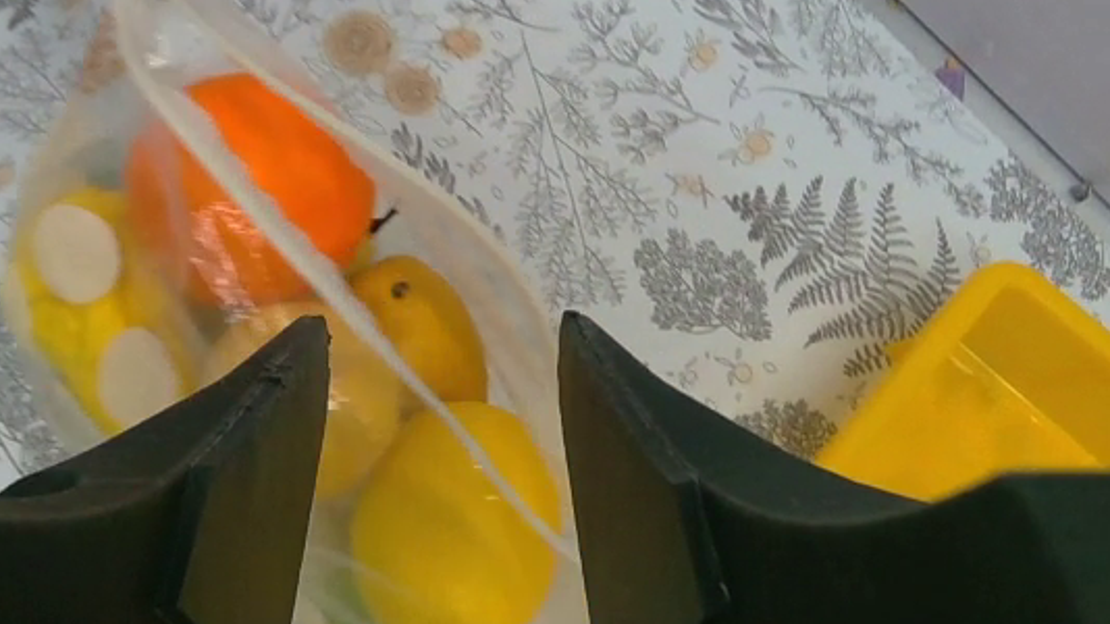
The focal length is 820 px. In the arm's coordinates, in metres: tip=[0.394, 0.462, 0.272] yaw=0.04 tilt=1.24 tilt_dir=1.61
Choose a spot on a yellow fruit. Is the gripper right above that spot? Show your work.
Yellow fruit: at (456, 573)
Going straight down, the gripper lands at: (440, 411)
Offset right in the image ≈ 0.004 m
Offset up in the image ≈ -0.044 m
Image right, in the arm's axes = (cos(yaw), sin(yaw)) = (cos(0.04), sin(0.04)) = (0.999, 0.040)
Image up, in the arm's axes = (-sin(yaw), cos(yaw)) = (-0.040, 0.999)
Move = offset right * image right + offset up * image up = 0.004 * (0.999, 0.040) + (-0.044) * (-0.040, 0.999) = (0.006, -0.044) m
New position = tip + move = (0.394, 0.462) + (0.006, -0.044) = (0.400, 0.418) m
Distance to move = sqrt(0.006^2 + (-0.044)^2) = 0.044 m
Lined up (within 0.02 m)? 0.044 >= 0.02, so no
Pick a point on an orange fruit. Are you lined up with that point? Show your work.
Orange fruit: at (188, 223)
Going straight down, the gripper lands at: (440, 411)
Offset right in the image ≈ -0.067 m
Offset up in the image ≈ 0.043 m
Image right, in the arm's axes = (cos(yaw), sin(yaw)) = (cos(0.04), sin(0.04)) = (0.999, 0.040)
Image up, in the arm's axes = (-sin(yaw), cos(yaw)) = (-0.040, 0.999)
Move = offset right * image right + offset up * image up = -0.067 * (0.999, 0.040) + 0.043 * (-0.040, 0.999) = (-0.069, 0.040) m
New position = tip + move = (0.394, 0.462) + (-0.069, 0.040) = (0.325, 0.502) m
Distance to move = sqrt((-0.069)^2 + 0.040^2) = 0.080 m
Lined up (within 0.02 m)? 0.080 >= 0.02, so no
